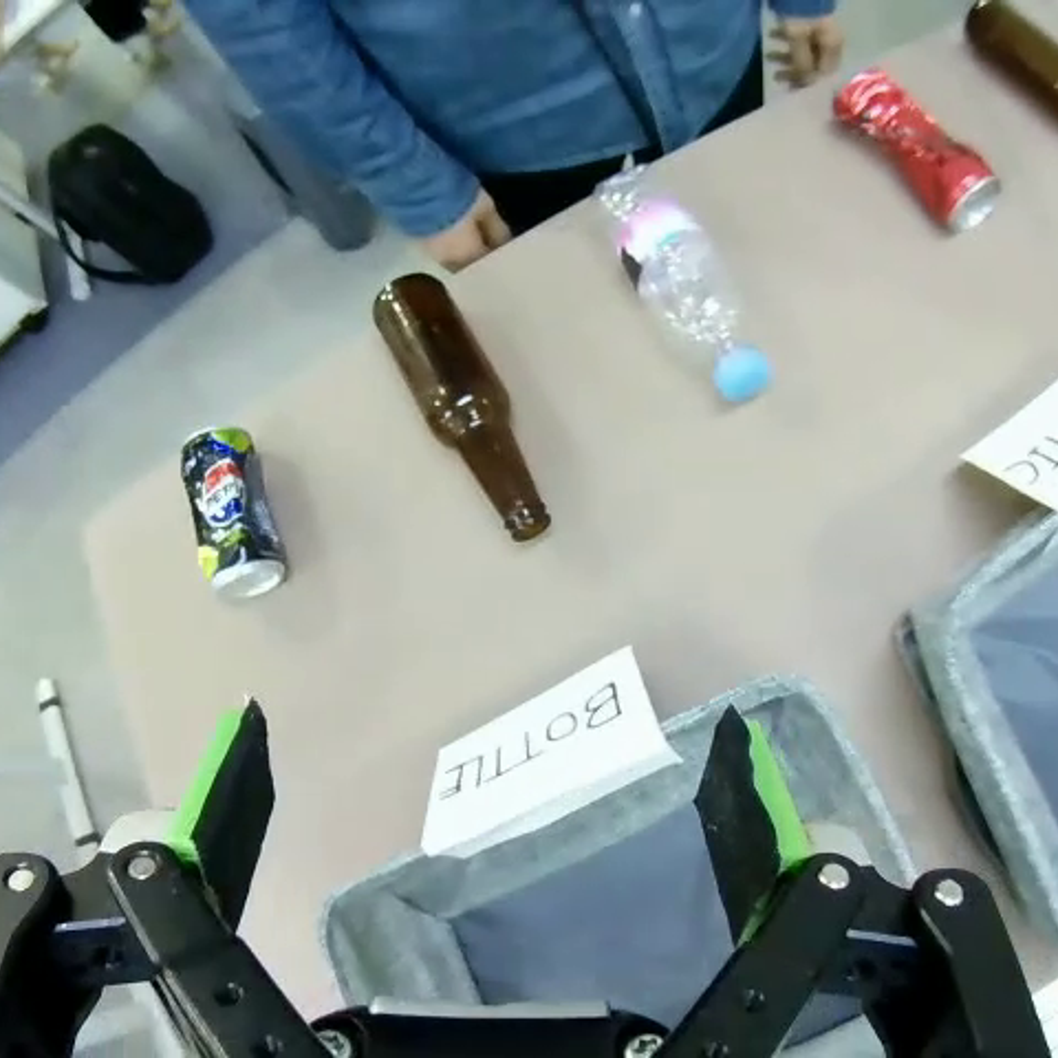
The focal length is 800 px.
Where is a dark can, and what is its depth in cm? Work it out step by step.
Position in the image: (232, 514)
Opposite edges: (206, 428), (254, 595)
Size in pixels = sqrt((254 - 206)**2 + (595 - 428)**2) = 174 px
Physical size ~ 12.1 cm
Distance = focal length * physical size / size in pixels = 800 * 12.1 / 174 = 55.6 cm
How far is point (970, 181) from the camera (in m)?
0.387
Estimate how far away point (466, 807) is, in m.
0.389
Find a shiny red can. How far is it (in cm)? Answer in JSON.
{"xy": [913, 148], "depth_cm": 41.1}
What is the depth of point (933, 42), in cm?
45.9
